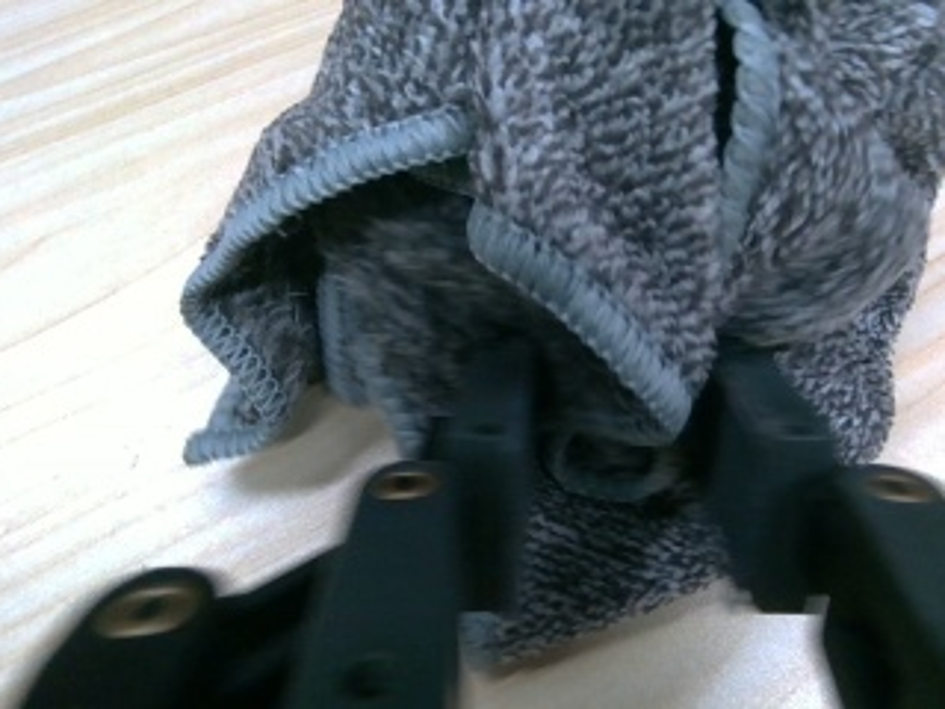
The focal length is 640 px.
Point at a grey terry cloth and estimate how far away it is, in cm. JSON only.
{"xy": [618, 181], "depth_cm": 7.5}
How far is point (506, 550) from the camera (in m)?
0.074
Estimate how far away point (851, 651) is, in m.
0.064
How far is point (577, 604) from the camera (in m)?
0.093
